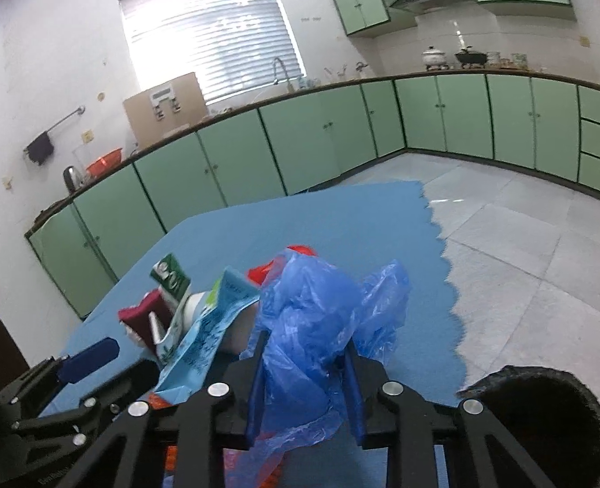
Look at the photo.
Going by depth from the camera, is the spot at pixel (241, 253) the nearer one relative to the spot at pixel (237, 55)?
Yep.
What's the range from the camera to the spot at pixel (321, 76)?
7ft.
Find which of the spot at pixel (216, 252) and the spot at pixel (346, 178) lies farther from the camera.
The spot at pixel (346, 178).
